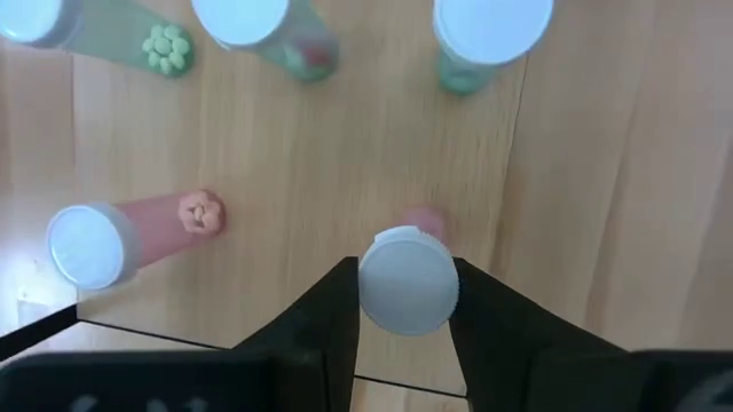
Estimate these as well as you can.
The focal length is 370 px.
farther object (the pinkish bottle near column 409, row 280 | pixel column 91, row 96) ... pixel column 91, row 96
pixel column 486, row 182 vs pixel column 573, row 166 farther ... pixel column 573, row 166
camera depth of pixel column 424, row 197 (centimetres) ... 15
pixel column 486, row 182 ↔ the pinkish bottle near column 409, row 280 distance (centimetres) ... 7
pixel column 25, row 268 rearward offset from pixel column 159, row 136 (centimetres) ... 7
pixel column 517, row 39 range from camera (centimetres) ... 8
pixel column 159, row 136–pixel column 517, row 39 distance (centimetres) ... 15
